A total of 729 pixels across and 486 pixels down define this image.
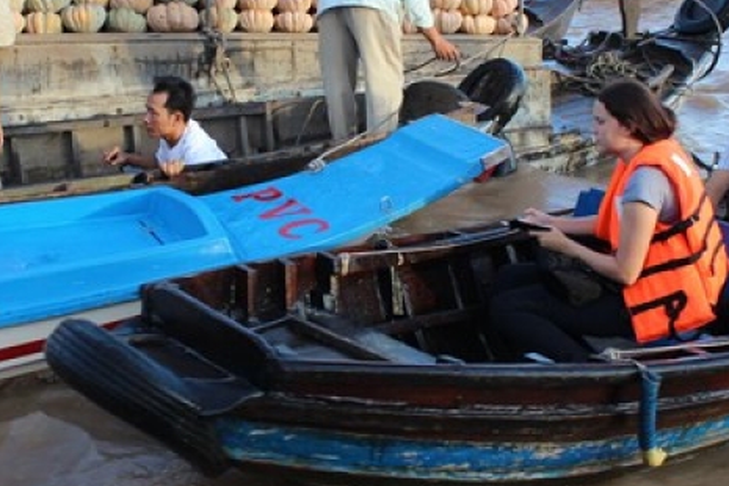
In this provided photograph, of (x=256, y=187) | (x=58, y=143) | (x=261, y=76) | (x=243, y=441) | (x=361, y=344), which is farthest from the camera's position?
(x=261, y=76)

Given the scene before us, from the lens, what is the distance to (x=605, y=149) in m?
4.55

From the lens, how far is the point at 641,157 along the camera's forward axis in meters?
4.36

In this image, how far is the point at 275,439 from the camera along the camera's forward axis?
12.9ft

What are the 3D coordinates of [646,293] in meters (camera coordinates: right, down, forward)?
(1.10, 0.20, 4.53)

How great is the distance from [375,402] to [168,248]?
76.2 inches

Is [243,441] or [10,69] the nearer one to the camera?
[243,441]

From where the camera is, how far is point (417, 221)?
30.0 ft

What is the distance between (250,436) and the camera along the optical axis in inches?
153

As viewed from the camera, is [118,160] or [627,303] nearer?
[627,303]

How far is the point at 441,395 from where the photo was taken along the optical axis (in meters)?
3.93

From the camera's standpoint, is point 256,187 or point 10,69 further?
point 10,69

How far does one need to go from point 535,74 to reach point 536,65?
0.39 ft

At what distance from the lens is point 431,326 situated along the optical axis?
5170 mm

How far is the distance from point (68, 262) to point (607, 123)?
8.39 feet

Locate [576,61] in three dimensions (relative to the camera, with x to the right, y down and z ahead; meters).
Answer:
(2.35, -2.02, 12.79)

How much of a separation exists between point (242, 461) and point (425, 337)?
1.44 m

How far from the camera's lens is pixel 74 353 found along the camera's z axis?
4.00m

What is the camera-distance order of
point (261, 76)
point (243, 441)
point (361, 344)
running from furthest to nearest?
1. point (261, 76)
2. point (361, 344)
3. point (243, 441)

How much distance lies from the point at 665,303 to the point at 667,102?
7514mm

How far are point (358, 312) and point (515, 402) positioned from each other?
1.20 metres

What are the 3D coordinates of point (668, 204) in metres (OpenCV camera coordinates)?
(1.15, -0.15, 4.39)

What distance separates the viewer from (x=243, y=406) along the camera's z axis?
3.76 m
